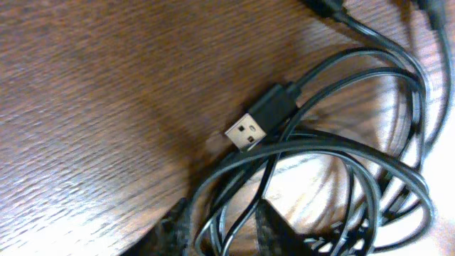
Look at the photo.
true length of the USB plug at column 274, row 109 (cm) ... 3.5
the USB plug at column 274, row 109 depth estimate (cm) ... 9.7
